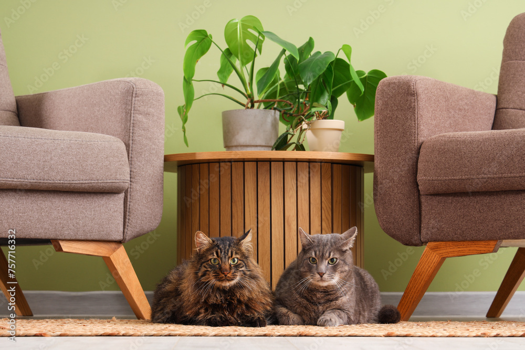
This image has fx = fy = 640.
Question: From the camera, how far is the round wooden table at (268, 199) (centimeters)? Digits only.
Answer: 174

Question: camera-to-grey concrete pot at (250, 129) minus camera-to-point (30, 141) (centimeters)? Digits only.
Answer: 34

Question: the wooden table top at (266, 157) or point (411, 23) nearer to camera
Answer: wooden table top at (266, 157)

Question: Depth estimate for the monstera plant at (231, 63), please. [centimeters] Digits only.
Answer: 196

